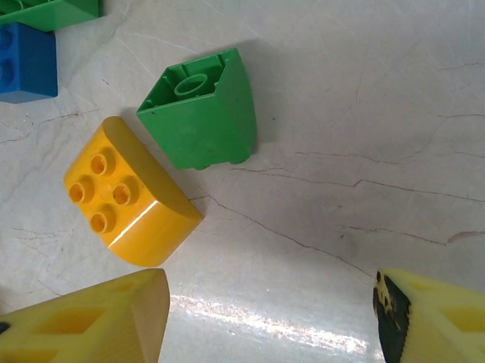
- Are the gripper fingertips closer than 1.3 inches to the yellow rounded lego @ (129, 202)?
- Nope
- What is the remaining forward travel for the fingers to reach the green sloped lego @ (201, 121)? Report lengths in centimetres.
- The green sloped lego @ (201, 121) lies ahead of the gripper tips, along the gripper axis, by 3.7 centimetres.
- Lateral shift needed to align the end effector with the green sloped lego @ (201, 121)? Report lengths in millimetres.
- Relative to the jaws, the side-to-side position of the green sloped lego @ (201, 121) is 23 millimetres to the left.
